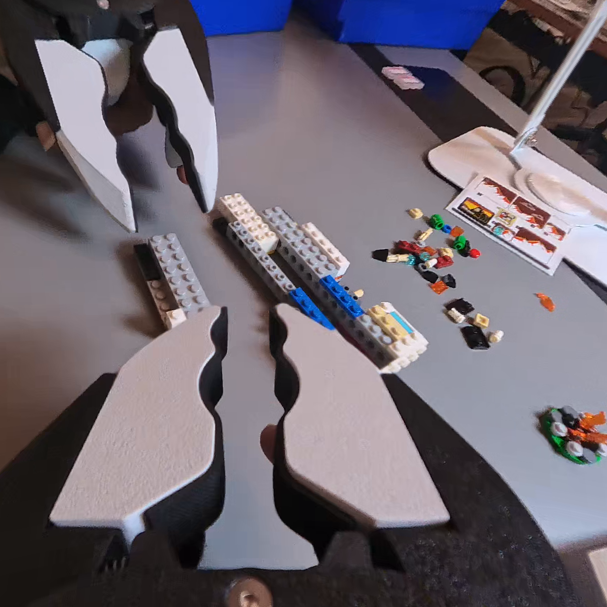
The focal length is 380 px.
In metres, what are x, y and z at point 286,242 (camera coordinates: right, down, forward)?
(-0.013, -0.037, 0.245)

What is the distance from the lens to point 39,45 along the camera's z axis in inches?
6.82

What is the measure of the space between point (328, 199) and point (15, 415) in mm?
256

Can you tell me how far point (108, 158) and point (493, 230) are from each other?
30.7 centimetres

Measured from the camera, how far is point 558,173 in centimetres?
46.5

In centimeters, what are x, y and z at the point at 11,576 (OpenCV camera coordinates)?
(-4.2, 4.0, 4.7)

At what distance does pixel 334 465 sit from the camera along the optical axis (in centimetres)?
7.1

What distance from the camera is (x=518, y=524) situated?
66 millimetres

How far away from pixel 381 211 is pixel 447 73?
0.381 m

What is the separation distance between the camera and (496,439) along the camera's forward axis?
22.0cm

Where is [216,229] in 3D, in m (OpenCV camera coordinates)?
(-0.060, -0.049, 0.255)

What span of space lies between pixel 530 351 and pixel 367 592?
0.867ft

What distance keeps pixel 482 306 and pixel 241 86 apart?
309 mm

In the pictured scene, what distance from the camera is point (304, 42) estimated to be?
1.704 ft

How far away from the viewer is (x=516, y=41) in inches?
69.48

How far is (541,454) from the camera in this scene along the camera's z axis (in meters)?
0.223

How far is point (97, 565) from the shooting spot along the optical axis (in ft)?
0.165
